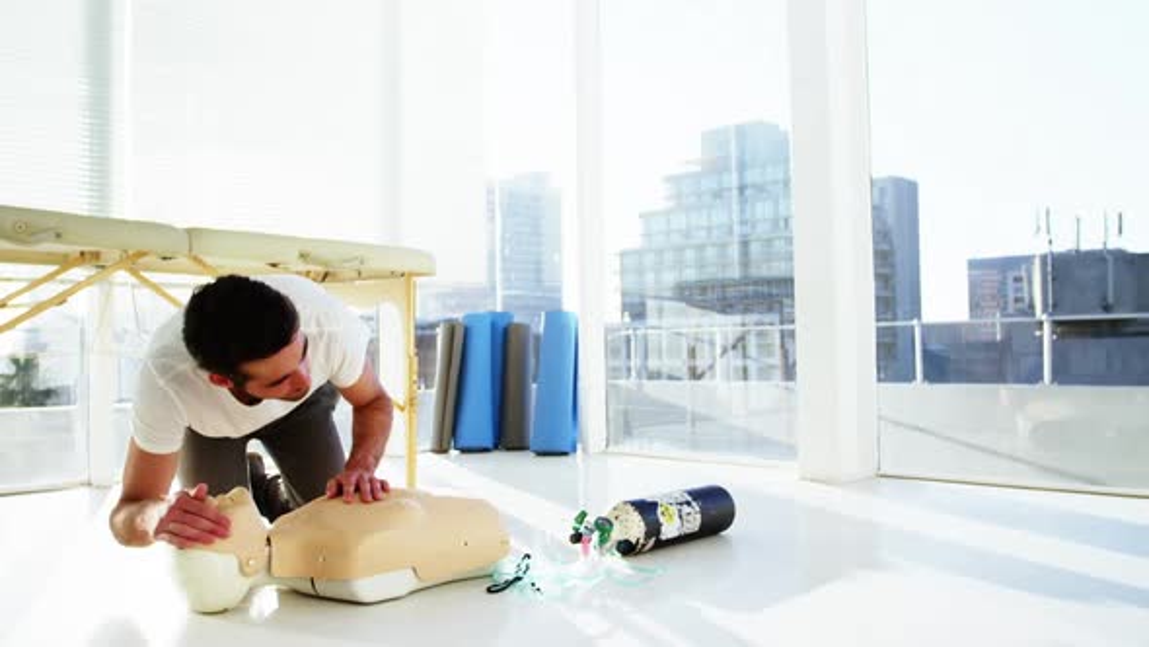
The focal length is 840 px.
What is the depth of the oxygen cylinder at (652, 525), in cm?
219.9
